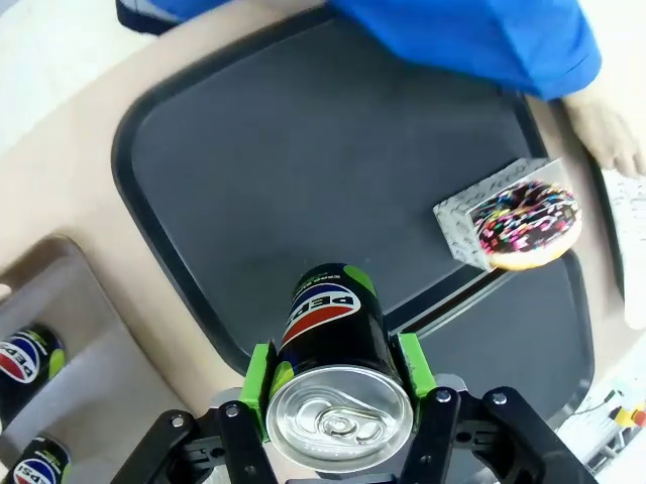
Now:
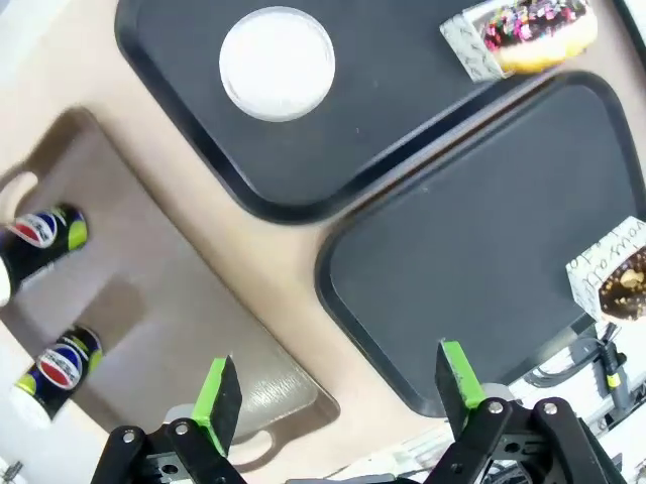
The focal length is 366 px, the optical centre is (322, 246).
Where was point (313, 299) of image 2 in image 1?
hidden
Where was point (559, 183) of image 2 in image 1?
[517, 339]
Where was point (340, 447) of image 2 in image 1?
out of view
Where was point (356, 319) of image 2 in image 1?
hidden
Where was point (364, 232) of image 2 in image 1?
hidden
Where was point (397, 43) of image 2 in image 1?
[393, 221]
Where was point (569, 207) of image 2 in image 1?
[523, 358]
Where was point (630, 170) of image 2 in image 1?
[581, 319]
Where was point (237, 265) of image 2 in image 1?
hidden
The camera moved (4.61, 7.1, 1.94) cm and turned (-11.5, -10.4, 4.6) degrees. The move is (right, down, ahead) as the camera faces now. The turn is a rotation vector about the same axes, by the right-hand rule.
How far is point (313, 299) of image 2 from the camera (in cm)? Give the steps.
In image 1: hidden, so can't triangulate
Depth ≈ 32.0 cm
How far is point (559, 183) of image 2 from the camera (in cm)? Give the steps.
In image 1: (517, 339)
Lens distortion: too large to triangulate
Depth ≈ 28.1 cm
